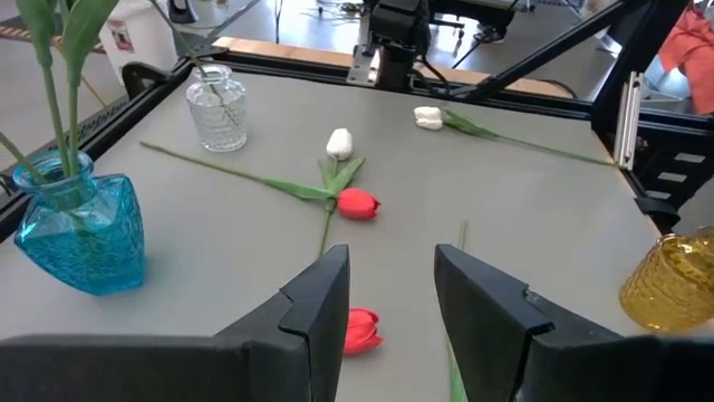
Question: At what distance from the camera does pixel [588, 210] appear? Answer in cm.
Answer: 46 cm

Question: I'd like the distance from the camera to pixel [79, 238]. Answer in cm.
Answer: 26 cm

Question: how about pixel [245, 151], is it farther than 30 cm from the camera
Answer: yep

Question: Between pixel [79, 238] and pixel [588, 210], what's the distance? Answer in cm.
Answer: 54 cm

